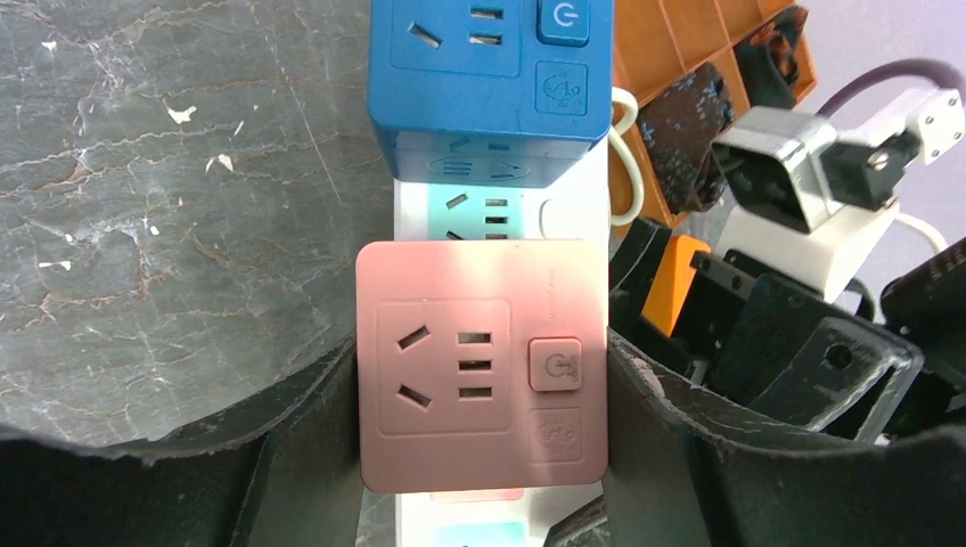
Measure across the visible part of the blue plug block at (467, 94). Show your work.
Real size ≈ 5.3 cm
Opposite edges: (369, 94), (610, 94)
Apparent size = 610 − 369 = 241 px
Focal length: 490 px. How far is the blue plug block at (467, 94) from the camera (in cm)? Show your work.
Depth = focal length × real size ÷ apparent size = 490 × 5.3 ÷ 241 = 10.8 cm
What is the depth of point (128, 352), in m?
0.195
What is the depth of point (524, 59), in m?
0.110
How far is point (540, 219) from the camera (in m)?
0.165
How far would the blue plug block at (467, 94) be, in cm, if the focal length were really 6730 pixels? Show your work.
Depth = focal length × real size ÷ apparent size = 6730 × 5.3 ÷ 241 = 148.0 cm
